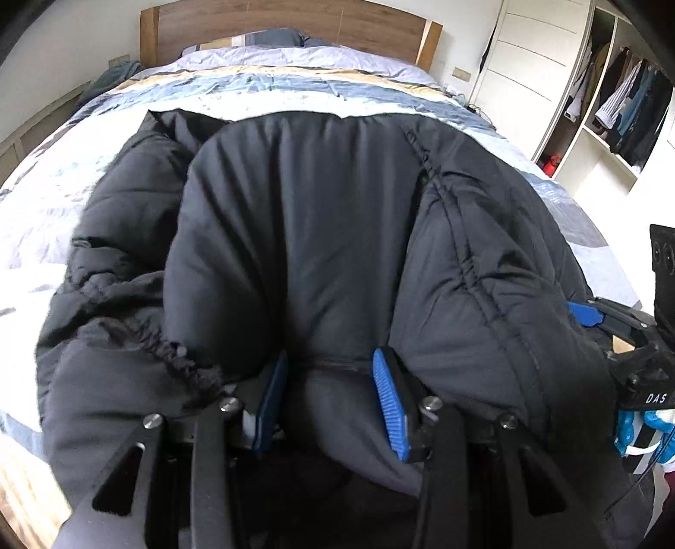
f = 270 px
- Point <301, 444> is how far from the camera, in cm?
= 9.0
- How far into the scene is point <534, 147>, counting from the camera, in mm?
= 1170
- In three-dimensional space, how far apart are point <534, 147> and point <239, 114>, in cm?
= 167.6
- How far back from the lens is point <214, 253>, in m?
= 0.097
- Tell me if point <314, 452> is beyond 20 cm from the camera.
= No.
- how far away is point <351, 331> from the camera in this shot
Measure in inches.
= 4.4
